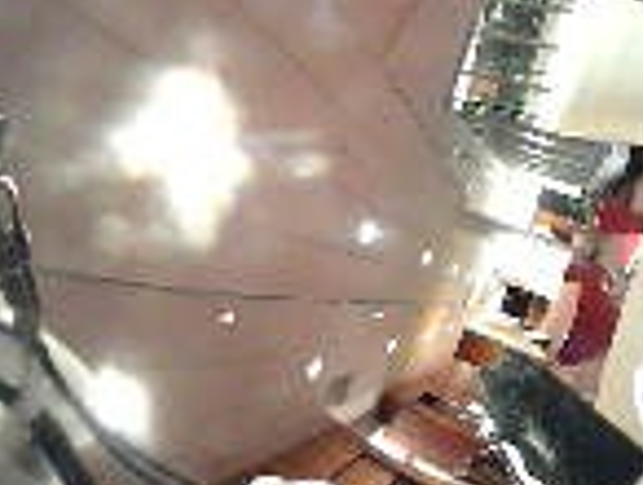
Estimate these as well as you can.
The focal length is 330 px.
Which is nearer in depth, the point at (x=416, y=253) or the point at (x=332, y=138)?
The point at (x=332, y=138)
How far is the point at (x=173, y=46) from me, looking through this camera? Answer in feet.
Approx. 5.9 ft
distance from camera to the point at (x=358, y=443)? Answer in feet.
Approx. 14.9 ft
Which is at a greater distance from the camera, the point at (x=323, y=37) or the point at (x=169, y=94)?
The point at (x=323, y=37)
